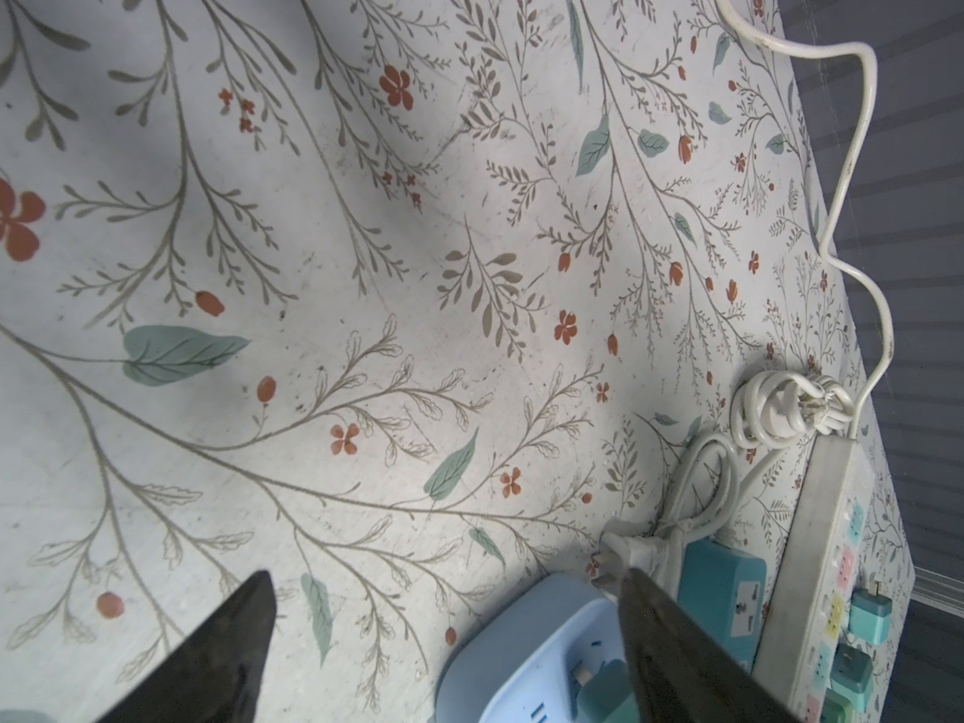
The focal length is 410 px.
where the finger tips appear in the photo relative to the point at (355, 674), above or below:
Above.
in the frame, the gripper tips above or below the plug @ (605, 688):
Above.
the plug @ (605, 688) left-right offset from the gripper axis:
Right 6.7 cm.
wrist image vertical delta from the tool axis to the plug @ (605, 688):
Down 10.0 cm.
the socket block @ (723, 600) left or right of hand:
Right.
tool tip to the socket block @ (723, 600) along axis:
10.7 cm.
